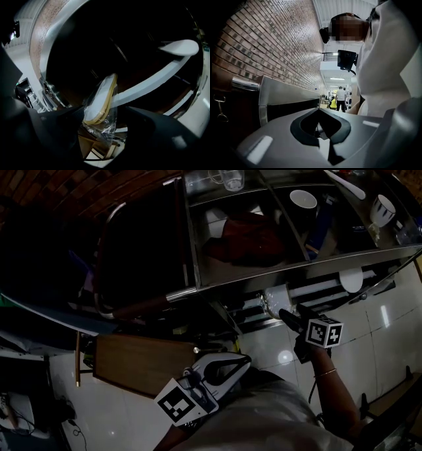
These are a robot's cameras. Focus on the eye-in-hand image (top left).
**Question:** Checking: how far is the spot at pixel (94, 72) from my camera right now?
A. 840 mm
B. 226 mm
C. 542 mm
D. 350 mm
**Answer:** C.

